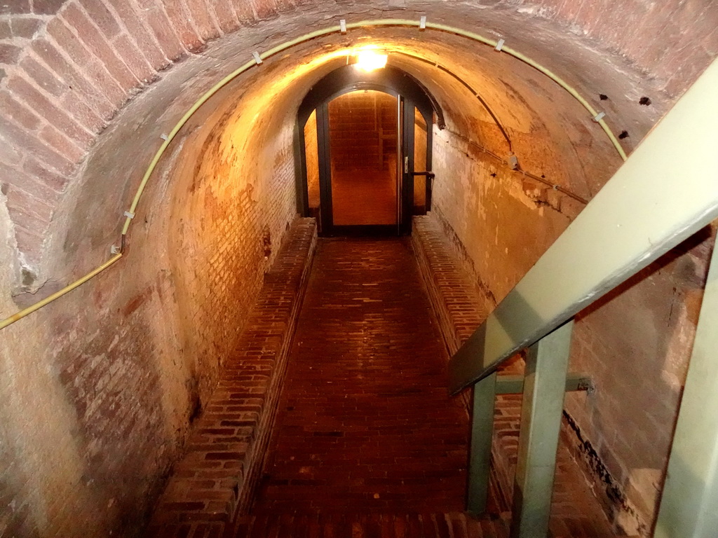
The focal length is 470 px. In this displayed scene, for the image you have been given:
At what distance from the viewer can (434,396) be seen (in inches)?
204

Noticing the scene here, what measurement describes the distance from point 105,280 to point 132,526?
1.60m

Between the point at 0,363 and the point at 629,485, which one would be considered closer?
the point at 0,363

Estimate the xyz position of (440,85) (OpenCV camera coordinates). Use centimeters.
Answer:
(117, -264, 675)

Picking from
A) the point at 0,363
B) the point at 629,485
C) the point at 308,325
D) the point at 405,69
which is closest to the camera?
the point at 0,363

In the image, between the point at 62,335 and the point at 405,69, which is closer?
the point at 62,335

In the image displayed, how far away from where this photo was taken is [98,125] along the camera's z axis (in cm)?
200

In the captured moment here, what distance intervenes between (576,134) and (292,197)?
715 centimetres

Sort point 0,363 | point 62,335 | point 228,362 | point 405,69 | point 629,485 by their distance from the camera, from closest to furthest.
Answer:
point 0,363 < point 62,335 < point 629,485 < point 228,362 < point 405,69

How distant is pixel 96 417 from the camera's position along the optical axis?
8.76ft

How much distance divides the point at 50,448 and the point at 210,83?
213 centimetres

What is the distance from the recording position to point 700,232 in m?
2.18

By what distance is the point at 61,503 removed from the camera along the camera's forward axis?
93.3 inches

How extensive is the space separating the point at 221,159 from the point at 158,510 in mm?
3286

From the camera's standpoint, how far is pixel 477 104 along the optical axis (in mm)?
5547

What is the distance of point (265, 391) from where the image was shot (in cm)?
455

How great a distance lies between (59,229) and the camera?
85.7 inches

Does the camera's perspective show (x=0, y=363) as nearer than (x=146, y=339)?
Yes

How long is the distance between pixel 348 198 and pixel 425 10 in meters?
10.9

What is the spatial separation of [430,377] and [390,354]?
690mm

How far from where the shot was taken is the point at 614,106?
237cm

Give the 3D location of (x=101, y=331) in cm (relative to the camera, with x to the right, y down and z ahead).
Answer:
(-151, 37, 276)

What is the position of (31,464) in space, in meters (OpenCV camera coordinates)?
(-1.51, 0.90, 2.17)
